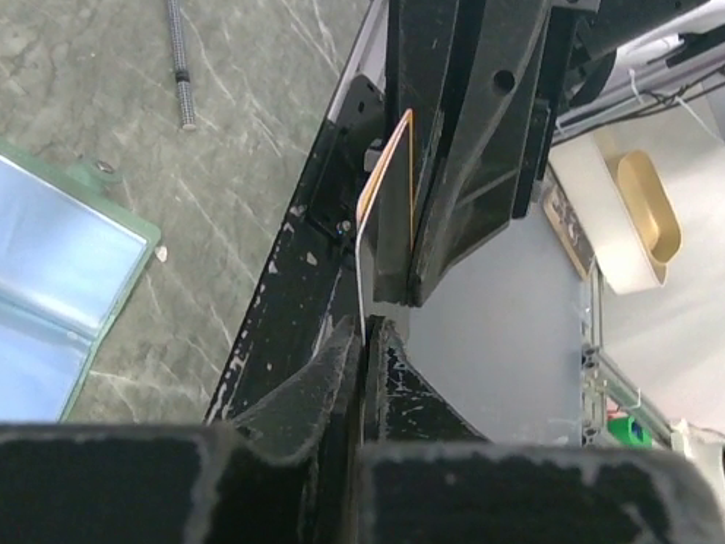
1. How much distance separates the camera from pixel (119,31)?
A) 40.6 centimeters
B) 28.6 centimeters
A)
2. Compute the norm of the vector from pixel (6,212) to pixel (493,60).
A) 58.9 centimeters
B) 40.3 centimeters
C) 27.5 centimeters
C)
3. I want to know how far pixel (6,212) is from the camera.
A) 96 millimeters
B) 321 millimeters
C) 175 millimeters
B)
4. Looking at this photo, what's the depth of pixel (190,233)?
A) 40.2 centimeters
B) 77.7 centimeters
A)
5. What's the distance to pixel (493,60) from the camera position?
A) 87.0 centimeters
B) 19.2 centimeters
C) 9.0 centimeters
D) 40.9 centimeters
B)
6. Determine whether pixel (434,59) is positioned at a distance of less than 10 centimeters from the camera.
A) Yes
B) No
B)
